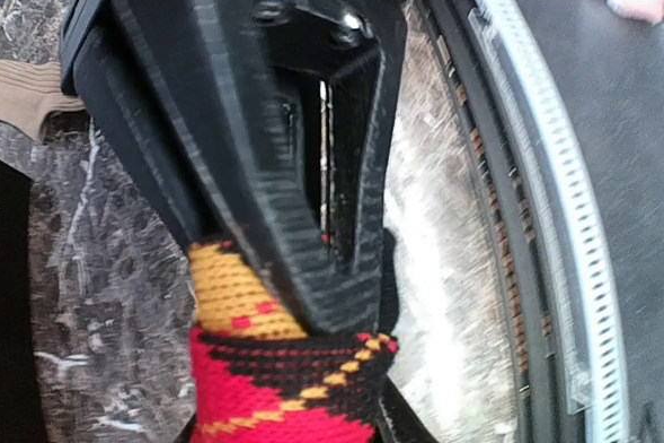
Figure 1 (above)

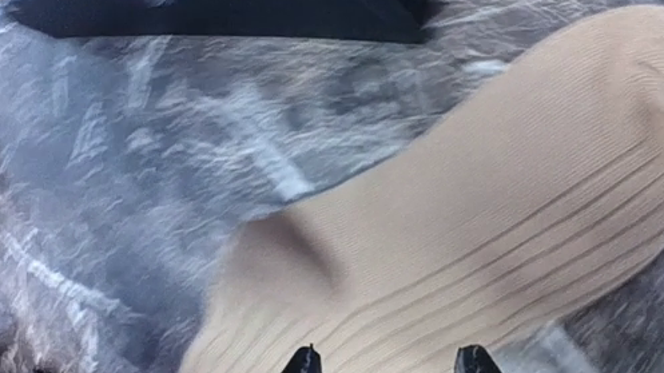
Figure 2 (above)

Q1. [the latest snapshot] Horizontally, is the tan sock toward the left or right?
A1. right

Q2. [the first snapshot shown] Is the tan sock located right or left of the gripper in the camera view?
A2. left

